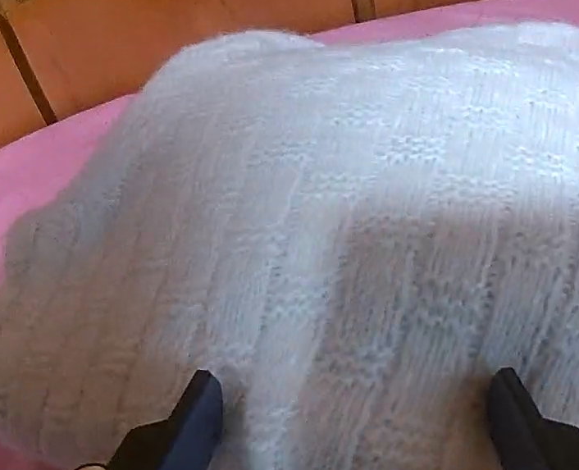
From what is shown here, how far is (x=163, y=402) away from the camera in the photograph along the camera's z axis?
0.405 ft

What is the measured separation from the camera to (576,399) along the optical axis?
0.100m

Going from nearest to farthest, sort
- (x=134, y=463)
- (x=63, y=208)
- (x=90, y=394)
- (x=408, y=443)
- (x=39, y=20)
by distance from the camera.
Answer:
(x=134, y=463) → (x=408, y=443) → (x=90, y=394) → (x=63, y=208) → (x=39, y=20)

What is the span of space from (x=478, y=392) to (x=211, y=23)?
475 mm

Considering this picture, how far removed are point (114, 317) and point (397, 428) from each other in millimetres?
88

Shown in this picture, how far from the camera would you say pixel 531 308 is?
0.111m

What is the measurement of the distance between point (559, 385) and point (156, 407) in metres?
0.101

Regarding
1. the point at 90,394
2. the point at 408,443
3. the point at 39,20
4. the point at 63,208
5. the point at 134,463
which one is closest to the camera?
the point at 134,463

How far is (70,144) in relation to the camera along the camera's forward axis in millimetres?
406

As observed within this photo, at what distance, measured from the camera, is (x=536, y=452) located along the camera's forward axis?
3.02 inches

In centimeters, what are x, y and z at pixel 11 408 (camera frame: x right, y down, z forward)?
(-8.9, 5.3, 13.4)

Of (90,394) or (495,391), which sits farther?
(90,394)

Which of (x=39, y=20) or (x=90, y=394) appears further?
(x=39, y=20)

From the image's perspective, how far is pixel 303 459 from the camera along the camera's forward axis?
11.0 centimetres

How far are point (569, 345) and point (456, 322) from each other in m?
0.029

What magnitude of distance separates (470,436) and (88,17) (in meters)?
0.521

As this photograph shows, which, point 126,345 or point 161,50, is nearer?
point 126,345

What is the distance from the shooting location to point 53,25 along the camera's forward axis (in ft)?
1.518

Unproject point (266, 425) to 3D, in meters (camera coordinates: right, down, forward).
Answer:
(-0.006, 0.046, 0.115)

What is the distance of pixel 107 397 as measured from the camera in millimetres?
129

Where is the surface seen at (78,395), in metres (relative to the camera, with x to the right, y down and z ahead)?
(-0.062, 0.045, 0.131)

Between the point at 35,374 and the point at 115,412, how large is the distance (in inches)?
1.37

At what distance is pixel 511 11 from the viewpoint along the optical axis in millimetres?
377
